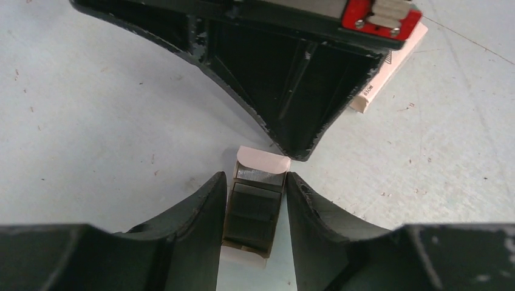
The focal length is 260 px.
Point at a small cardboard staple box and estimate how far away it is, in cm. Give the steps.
Position in the image: (262, 168)
Opposite edges: (240, 262), (265, 151)
Apparent span = √((265 - 240)² + (262 - 151)²) = 114 px
Real span ≈ 6.0 cm
Distance from the camera = focal length × real span / apparent span = 260 × 6.0 / 114 = 13.7 cm
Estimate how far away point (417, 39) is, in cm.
14.0
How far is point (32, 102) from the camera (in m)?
0.179
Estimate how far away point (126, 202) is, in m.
0.161
